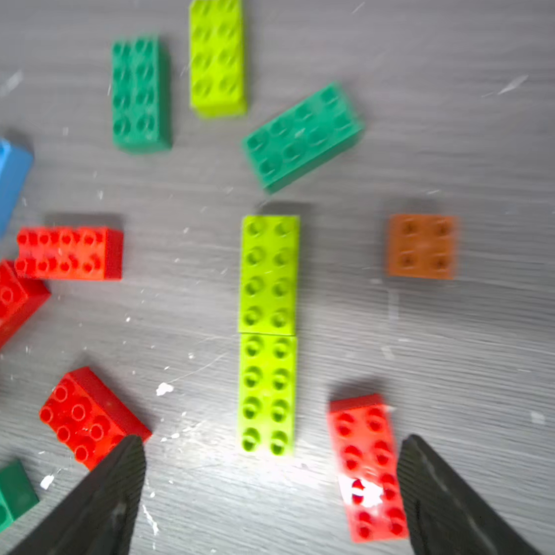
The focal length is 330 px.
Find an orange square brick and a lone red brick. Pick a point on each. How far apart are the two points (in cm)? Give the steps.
Orange square brick: at (421, 246), depth ~ 17.6 cm
Lone red brick: at (364, 455), depth ~ 17.7 cm
Offset across the image ~ 10.8 cm
Depth offset = 17.7 - 17.6 = 0.1 cm
Distance = sqrt(offset across the image**2 + depth offset**2) = sqrt(10.8**2 + 0.1**2) = 10.8 cm
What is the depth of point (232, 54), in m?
0.200
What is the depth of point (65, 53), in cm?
24.7
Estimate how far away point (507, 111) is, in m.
0.191
